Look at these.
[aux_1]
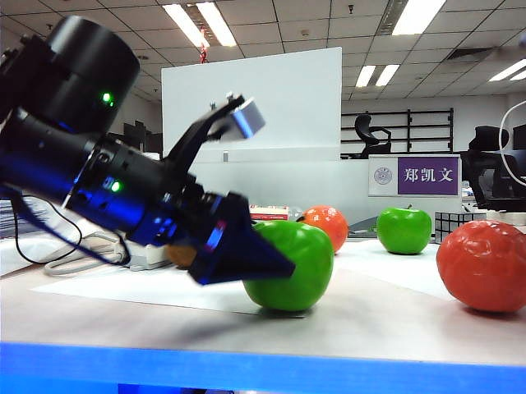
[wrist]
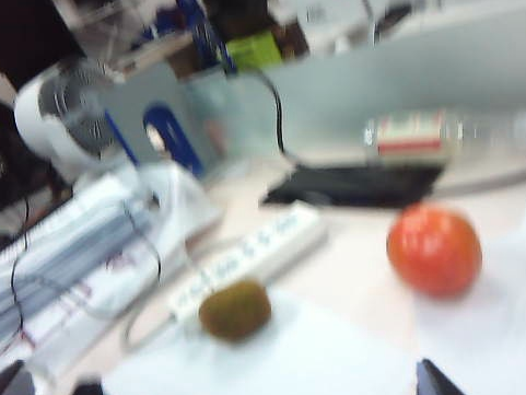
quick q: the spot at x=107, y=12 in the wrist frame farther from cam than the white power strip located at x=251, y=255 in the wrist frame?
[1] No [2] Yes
[2]
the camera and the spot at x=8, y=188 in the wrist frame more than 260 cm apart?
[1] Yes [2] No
[2]
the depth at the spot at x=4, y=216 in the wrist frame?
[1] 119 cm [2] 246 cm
[1]
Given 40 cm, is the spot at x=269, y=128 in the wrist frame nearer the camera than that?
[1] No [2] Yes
[1]
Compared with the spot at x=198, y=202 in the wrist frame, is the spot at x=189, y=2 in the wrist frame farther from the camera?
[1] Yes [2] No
[1]
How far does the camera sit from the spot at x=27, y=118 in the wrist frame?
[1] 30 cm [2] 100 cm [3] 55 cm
[2]
